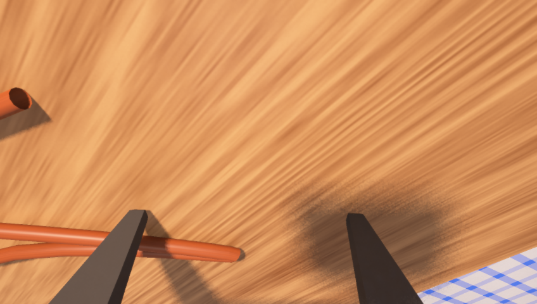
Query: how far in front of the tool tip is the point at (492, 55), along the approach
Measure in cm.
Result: 0.5 cm
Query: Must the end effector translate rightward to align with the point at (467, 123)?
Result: yes
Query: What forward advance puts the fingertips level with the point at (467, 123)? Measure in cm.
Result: 0.5 cm
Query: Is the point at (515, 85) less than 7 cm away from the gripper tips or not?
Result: no
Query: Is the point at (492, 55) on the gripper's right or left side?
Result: right
